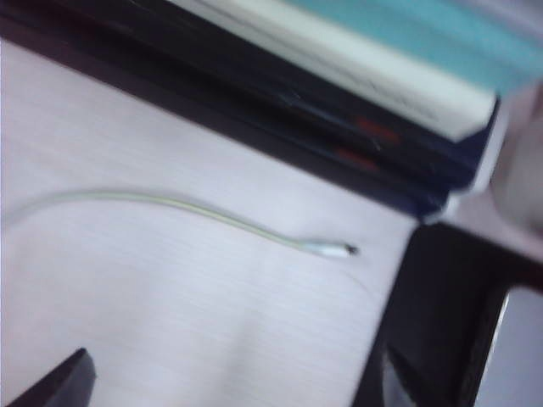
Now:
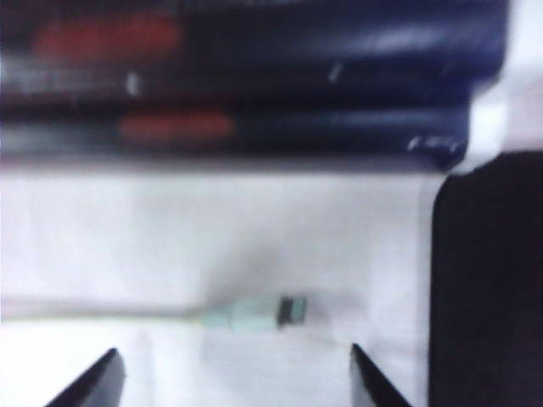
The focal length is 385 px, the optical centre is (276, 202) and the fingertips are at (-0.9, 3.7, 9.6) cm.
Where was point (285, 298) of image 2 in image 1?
[345, 247]
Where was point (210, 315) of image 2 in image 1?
[306, 245]
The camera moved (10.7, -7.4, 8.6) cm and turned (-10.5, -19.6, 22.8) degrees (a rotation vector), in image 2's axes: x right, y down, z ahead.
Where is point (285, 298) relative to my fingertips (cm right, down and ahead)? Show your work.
Match in image 1: (345, 247)
Lens distortion: small
Corrected for the turn = (345, 247) rotated by (10.5, 19.6, -22.8) degrees = (493, 115)
Parallax in x = 493 - 285 = 208 px
Pixels from centre = 493 - 276 = 217 px
Depth = (focal length * move right - pixels from centre * move ahead) / parallax = (385 * 10.7 - 217 * 8.6) / 208 = (4119.5 - 1866.2) / 208 = 2253.3 / 208 = 10.8 cm
Right of the camera = (x - centre x) * depth / focal length = (285 - 276) * 10.8 / 385 = 0.3 cm
Down from the camera = (y - centre y) * depth / focal length = (298 - 202) * 10.8 / 385 = 2.7 cm
Offset = (right, down, depth) - fingertips = (0.3, 2.7, 10.8) - (-0.9, 3.7, 9.6) = (1.2, -1.0, 1.2) cm
If I closed now, would that point be between the fingertips? no
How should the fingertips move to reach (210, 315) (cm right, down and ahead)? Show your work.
Match in image 1: (306, 245)
Lens distortion: small
Corrected for the turn = (306, 245) rotated by (10.5, 19.6, -22.8) degrees = (446, 132)
Parallax in x = 446 - 210 = 236 px
Pixels from centre = 446 - 276 = 170 px
Depth = (focal length * move right - pixels from centre * move ahead) / parallax = (385 * 10.7 - 170 * 8.6) / 236 = (4119.5 - 1462) / 236 = 2657.5 / 236 = 11.3 cm
Right of the camera = (x - centre x) * depth / focal length = (210 - 276) * 11.3 / 385 = -1.9 cm
Down from the camera = (y - centre y) * depth / focal length = (315 - 202) * 11.3 / 385 = 3.3 cm
Offset = (right, down, depth) - fingertips = (-1.9, 3.3, 11.3) - (-0.9, 3.7, 9.6) = (-1.0, -0.4, 1.7) cm
If I closed now, would that point be between the fingertips? no
